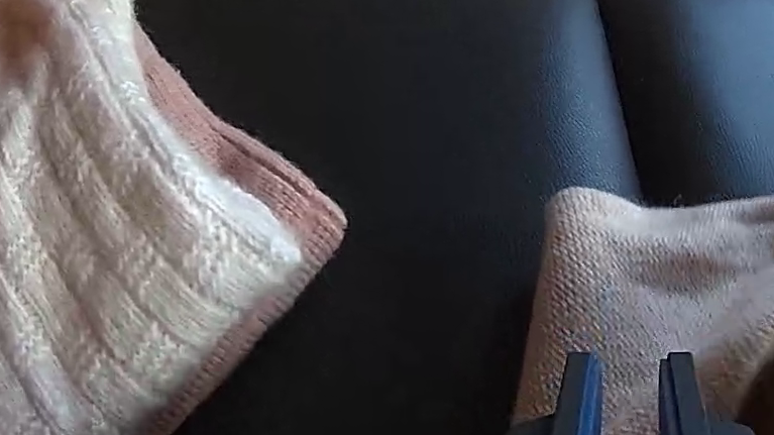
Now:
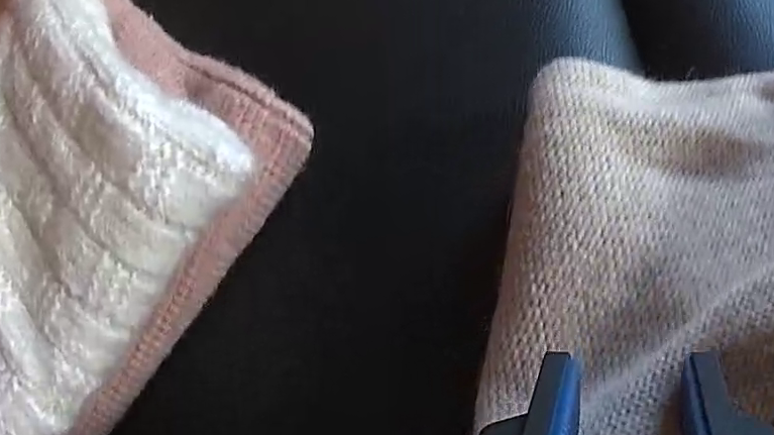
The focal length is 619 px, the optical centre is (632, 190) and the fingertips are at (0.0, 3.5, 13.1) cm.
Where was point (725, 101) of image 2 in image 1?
[707, 226]
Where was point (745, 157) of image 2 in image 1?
[721, 277]
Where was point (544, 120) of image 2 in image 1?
[554, 242]
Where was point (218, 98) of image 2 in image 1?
[259, 180]
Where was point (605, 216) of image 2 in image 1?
[605, 326]
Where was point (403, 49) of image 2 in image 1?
[422, 146]
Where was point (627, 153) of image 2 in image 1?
[623, 272]
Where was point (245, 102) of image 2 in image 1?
[287, 189]
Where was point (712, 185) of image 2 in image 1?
[693, 301]
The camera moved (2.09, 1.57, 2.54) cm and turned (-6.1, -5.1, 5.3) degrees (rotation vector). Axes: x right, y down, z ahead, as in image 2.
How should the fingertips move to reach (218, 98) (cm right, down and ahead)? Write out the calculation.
Match in image 1: (259, 180)
Lens distortion: too large to triangulate
Depth ≈ 15.3 cm
Right of the camera ≈ -12.3 cm
Down from the camera ≈ -2.7 cm
From the fingertips = (right, down, depth) − fingertips = (-12.3, -2.7, 15.3) − (0.0, 3.5, 13.1) = (-12.3, -6.2, 2.2) cm
Would closing now pinch that exact spot? no
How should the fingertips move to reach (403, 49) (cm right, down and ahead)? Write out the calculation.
Match in image 1: (422, 146)
Lens distortion: too large to triangulate
Depth ≈ 21.0 cm
Right of the camera ≈ -8.3 cm
Down from the camera ≈ -5.1 cm
From the fingertips = (right, down, depth) − fingertips = (-8.3, -5.1, 21.0) − (0.0, 3.5, 13.1) = (-8.3, -8.6, 7.9) cm
Would closing now pinch that exact spot? no
